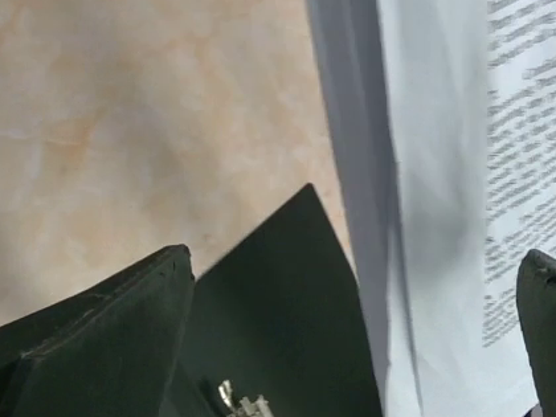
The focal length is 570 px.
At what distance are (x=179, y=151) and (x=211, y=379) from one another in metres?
0.184

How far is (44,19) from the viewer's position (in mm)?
410

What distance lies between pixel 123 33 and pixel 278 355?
0.990 feet

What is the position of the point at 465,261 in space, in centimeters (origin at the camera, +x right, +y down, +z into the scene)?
(5.4, 1.5, 16.1)

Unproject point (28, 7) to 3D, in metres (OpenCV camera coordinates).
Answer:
(-0.167, -0.136, 0.403)

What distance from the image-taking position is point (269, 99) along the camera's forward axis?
57.1cm

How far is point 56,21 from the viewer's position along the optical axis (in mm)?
416

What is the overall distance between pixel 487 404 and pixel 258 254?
32.4 centimetres

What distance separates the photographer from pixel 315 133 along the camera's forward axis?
621mm

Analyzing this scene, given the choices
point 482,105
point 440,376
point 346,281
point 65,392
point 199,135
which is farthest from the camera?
point 346,281

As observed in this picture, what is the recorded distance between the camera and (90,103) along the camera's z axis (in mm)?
426

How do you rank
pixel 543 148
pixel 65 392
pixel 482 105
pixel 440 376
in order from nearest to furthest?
1. pixel 65 392
2. pixel 482 105
3. pixel 543 148
4. pixel 440 376

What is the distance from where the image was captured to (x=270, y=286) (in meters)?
0.531

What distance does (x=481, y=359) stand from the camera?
196 millimetres

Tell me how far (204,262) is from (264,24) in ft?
0.850

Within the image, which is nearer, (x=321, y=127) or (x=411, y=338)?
(x=411, y=338)

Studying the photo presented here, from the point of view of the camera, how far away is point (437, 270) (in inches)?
6.18

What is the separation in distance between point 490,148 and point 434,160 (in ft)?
0.064

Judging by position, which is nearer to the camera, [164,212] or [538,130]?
[538,130]

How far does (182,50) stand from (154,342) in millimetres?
406

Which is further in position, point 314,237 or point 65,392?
point 314,237

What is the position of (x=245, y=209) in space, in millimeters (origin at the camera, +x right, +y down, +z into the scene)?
(-28, 1, 524)

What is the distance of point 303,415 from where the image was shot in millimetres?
536
